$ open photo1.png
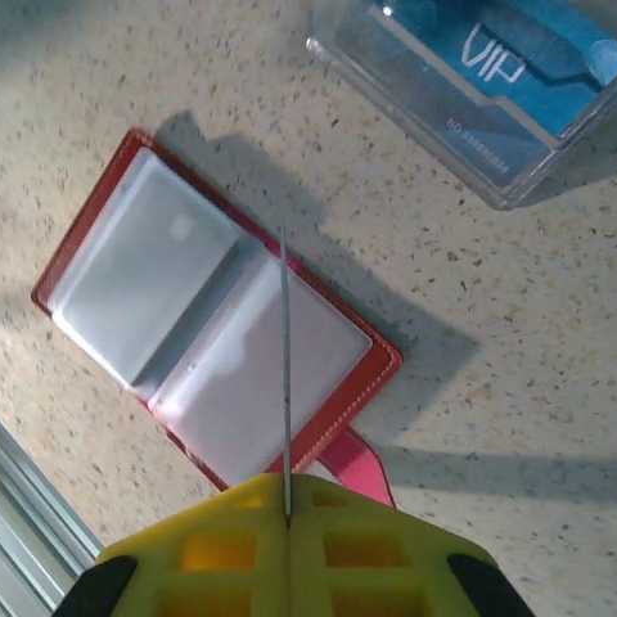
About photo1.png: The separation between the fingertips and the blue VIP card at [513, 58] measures 0.144m.
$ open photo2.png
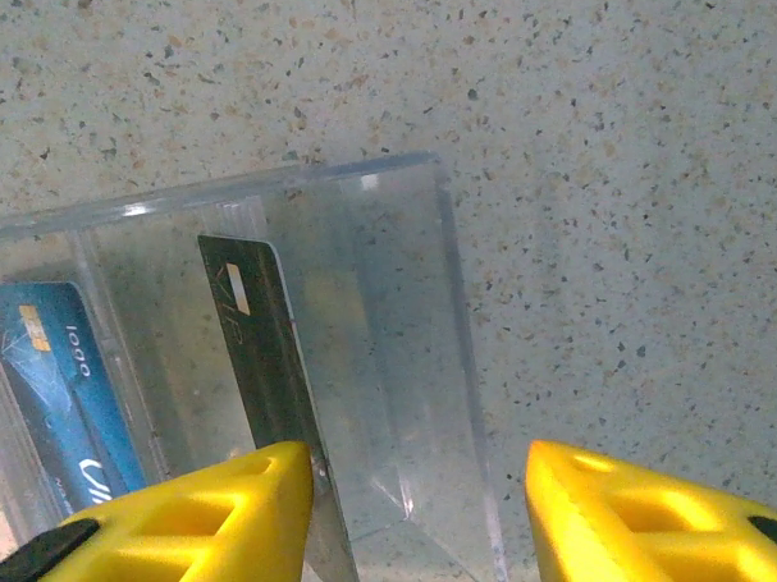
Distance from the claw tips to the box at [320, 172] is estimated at 0.088m.
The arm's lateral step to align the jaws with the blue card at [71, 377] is 0.076m to the left.
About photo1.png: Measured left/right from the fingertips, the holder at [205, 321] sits 0.036m to the left.
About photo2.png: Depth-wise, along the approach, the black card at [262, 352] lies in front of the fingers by 0.021m.
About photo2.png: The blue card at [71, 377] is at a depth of 0.109m.
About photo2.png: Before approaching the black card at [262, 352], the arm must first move 0.033m to the left and 0.011m up.
